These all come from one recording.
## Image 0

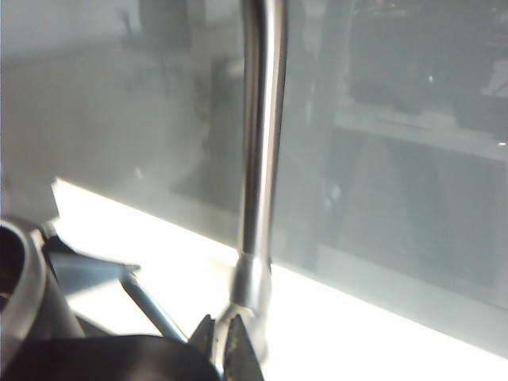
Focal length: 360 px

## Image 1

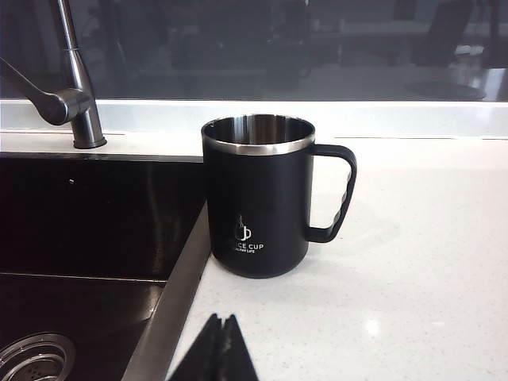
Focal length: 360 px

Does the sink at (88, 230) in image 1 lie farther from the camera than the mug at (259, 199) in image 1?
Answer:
Yes
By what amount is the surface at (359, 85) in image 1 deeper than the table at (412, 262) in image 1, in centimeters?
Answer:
~29.0 cm
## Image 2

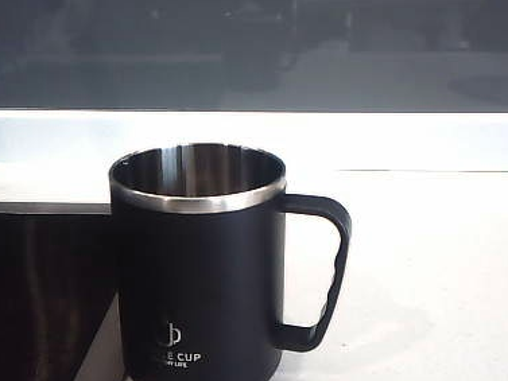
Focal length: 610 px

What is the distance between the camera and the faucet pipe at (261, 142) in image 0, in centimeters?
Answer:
~24.5 cm
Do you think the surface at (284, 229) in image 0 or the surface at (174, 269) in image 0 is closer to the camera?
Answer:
The surface at (284, 229) in image 0
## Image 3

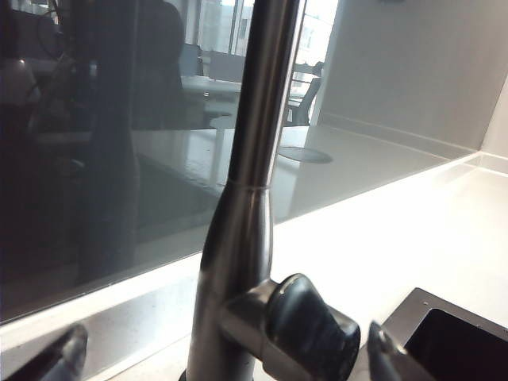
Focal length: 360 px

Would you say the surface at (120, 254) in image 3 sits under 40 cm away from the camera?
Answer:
Yes
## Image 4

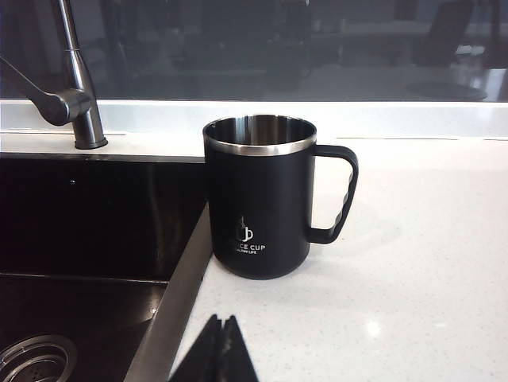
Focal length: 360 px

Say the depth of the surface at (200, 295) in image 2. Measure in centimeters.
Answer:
~26.0 cm
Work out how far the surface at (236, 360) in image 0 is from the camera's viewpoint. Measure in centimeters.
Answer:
~8.0 cm
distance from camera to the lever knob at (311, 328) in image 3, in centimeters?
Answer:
~12.5 cm
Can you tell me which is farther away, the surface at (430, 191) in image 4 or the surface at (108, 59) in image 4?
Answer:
The surface at (108, 59) in image 4
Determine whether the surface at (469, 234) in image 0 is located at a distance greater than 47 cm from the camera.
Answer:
No
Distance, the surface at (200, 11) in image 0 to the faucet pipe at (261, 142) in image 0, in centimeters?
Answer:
~12.1 cm
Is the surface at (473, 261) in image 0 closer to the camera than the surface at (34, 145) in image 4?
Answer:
Yes
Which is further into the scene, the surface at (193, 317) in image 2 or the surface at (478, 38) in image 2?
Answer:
The surface at (478, 38) in image 2
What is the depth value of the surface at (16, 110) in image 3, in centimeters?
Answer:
~16.8 cm
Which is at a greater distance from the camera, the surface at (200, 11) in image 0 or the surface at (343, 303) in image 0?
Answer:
The surface at (343, 303) in image 0
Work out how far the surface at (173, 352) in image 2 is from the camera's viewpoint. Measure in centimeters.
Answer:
~27.1 cm
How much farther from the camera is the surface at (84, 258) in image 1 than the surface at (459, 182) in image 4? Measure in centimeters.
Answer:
12.1 cm
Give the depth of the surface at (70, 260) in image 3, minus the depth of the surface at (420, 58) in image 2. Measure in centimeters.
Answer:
-40.1 cm
